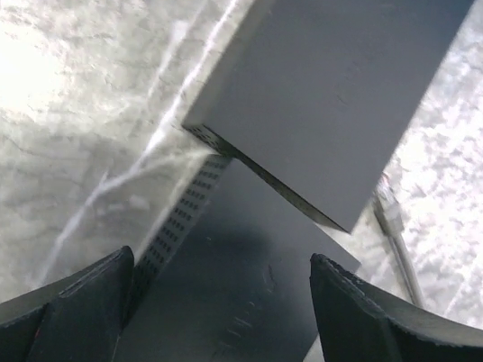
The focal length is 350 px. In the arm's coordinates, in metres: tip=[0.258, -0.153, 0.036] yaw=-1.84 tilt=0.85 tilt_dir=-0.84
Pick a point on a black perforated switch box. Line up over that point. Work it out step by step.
Black perforated switch box: pixel (314, 89)
Spot straight below the gripper: (220, 259)
Error right in the image ≈ 0.045 m
Error up in the image ≈ 0.071 m
Image right, in the arm's axes = (cos(yaw), sin(yaw)) = (cos(-1.84), sin(-1.84)) = (-0.266, -0.964)
Image up, in the arm's axes = (-sin(yaw), cos(yaw)) = (0.964, -0.266)
Move = error right × image right + error up × image up = 0.045 × (-0.266, -0.964) + 0.071 × (0.964, -0.266) = (0.056, -0.062) m
New position = tip + move = (0.258, -0.153) + (0.056, -0.062) = (0.314, -0.215) m
Length of the move = √(0.056² + (-0.062)²) = 0.084 m
Lined up to begin with (within 0.02 m)? 0.084 ≥ 0.02, so no
